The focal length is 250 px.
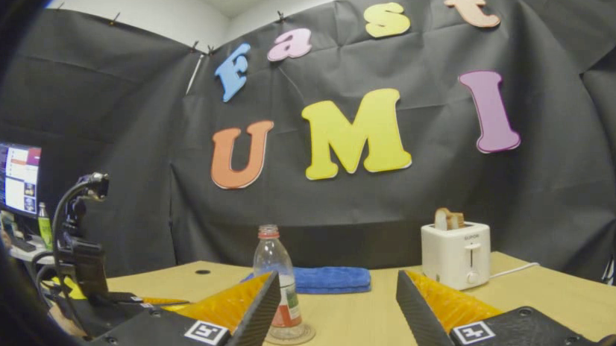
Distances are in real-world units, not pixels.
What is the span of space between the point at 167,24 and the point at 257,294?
7.793 feet

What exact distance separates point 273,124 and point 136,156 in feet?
2.509

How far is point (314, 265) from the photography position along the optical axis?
78.5 cm

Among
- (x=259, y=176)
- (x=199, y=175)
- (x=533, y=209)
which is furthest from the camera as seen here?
(x=199, y=175)

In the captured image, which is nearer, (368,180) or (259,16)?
(368,180)

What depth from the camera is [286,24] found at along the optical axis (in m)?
1.119

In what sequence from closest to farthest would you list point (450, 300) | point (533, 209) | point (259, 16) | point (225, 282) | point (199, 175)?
point (450, 300)
point (533, 209)
point (225, 282)
point (199, 175)
point (259, 16)

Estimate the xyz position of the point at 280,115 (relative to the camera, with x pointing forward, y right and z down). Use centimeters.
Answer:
(96.2, -11.9, -26.7)

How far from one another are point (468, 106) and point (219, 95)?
1.182 metres

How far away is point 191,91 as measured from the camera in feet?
4.434

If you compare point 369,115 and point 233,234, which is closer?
point 369,115

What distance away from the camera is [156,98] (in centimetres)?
116.2

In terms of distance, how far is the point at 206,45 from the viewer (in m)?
1.533

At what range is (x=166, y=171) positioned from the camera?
1.140 metres

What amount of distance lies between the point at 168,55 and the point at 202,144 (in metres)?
0.860

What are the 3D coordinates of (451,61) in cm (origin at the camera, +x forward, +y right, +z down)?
(62.7, 47.2, -43.4)

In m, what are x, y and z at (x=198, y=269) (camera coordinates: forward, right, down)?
(0.804, -0.441, 0.423)

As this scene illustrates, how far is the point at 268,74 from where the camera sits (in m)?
1.061

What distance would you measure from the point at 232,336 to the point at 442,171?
68.5 cm

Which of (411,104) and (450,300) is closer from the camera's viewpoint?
(450,300)

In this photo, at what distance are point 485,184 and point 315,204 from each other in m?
0.541

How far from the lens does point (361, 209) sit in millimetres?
724

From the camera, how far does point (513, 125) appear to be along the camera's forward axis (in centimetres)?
48.8
